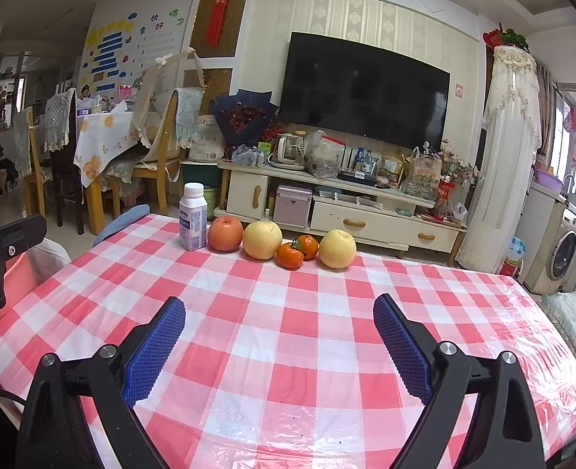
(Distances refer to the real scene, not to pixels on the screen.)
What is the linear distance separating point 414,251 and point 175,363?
70.33 inches

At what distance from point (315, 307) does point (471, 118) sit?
81.82 inches

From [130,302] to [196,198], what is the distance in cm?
23.4

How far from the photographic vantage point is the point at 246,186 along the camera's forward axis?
153.5cm

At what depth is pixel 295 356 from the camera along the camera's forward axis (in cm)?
29.4

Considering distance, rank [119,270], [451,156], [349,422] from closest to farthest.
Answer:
[349,422], [119,270], [451,156]

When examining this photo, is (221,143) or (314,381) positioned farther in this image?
(221,143)

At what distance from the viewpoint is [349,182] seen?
1495 millimetres

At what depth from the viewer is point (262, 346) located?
0.300m

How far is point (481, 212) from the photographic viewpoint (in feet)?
4.505

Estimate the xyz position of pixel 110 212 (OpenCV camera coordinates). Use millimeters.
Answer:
(-1349, -160, 1515)

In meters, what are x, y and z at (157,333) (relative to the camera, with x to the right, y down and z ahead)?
(-0.049, 0.038, 0.079)

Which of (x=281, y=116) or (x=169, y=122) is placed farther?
(x=281, y=116)

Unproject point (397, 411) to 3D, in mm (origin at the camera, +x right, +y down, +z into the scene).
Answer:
(134, 213, 217)

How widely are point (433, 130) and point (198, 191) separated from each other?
177.3 centimetres

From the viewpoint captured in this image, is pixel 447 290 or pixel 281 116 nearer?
pixel 447 290

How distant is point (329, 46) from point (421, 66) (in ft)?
2.293

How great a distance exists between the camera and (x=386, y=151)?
1628 millimetres

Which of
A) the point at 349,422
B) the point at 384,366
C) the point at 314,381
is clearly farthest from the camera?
the point at 384,366

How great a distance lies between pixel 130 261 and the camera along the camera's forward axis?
406mm

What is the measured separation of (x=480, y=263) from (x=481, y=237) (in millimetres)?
195

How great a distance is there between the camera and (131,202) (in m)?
1.659

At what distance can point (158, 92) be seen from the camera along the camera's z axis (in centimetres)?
153.3
